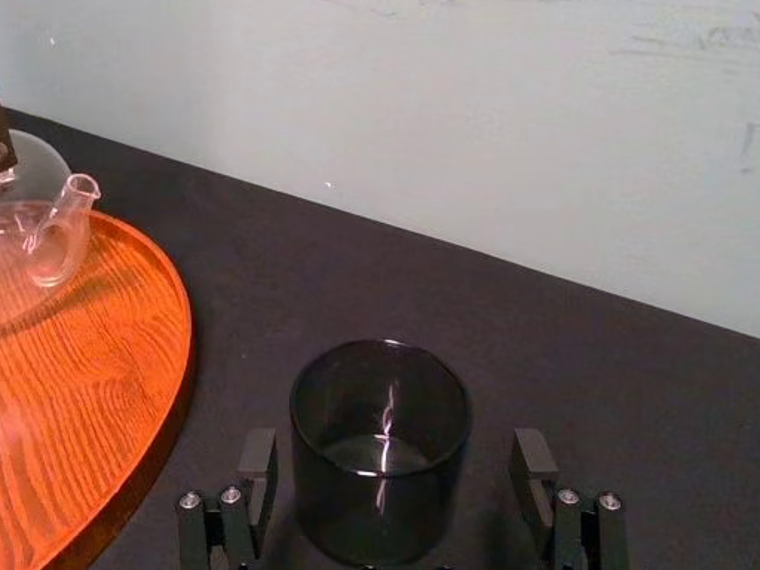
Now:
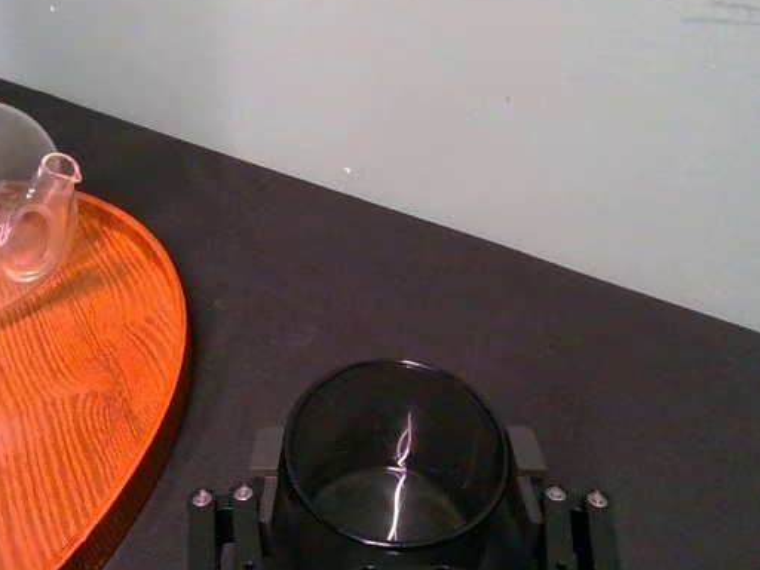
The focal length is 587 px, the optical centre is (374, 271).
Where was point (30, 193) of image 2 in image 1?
[55, 209]
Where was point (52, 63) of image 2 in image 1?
[53, 91]
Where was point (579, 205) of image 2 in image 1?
[533, 211]
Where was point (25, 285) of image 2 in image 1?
[47, 290]
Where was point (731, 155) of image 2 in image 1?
[656, 164]
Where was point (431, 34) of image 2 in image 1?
[399, 64]
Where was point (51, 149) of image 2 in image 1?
[66, 170]
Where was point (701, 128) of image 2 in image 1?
[630, 142]
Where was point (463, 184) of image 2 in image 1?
[432, 195]
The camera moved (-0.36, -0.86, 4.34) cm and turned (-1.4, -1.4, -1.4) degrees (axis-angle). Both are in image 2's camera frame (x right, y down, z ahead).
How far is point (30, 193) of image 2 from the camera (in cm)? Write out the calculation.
In image 1: (55, 209)
Lens distortion: small
Without the rotation = (55, 209) rotated by (1.4, 1.4, 1.4) degrees = (74, 188)
Disparity in x = 74 - 30 = 44 px
Pixels from centre = 74 - 374 = -300 px
Depth = (focal length · move right - pixels from centre · move ahead) / disparity = (587 · (-0.36) - (-300) · 4.34) / 44 = (-211.32 - (-1302)) / 44 = 1090.68 / 44 = 24.8 cm
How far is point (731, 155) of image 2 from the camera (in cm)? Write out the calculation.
In image 1: (656, 164)
Lens distortion: small
Without the rotation = (656, 164) rotated by (1.4, 1.4, 1.4) degrees = (678, 155)
Disparity in x = 678 - 731 = -53 px
Pixels from centre = 678 - 374 = 304 px
Depth = (focal length · move right - pixels from centre · move ahead) / disparity = (587 · (-0.36) - 304 · 4.34) / (-53) = (-211.32 - 1319.36) / (-53) = -1530.68 / (-53) = 28.9 cm
